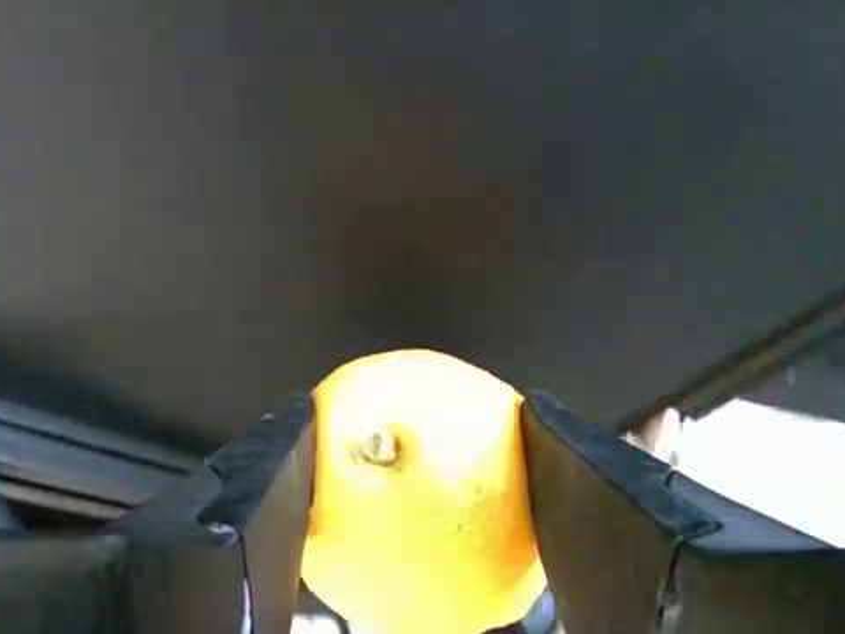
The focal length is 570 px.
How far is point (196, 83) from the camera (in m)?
0.107
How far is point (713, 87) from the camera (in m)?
0.123
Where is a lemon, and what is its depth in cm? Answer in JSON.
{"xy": [421, 562], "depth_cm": 8.3}
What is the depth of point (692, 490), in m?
0.069
